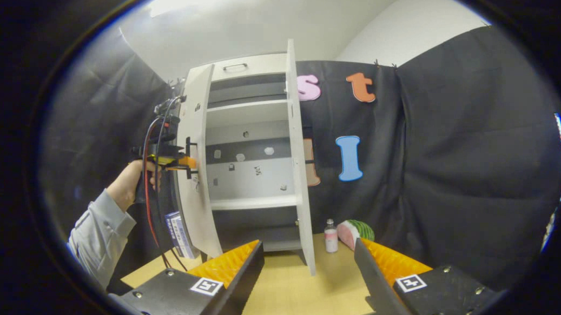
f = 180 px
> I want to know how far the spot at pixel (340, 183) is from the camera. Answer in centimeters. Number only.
102.8
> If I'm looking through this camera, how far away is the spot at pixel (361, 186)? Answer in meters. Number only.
1.012
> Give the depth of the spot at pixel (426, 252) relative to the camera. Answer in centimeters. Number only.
68.9
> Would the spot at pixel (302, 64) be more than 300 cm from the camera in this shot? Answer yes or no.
no
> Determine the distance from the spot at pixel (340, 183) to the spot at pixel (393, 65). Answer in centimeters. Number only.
120.2
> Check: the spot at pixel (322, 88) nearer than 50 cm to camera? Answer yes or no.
no
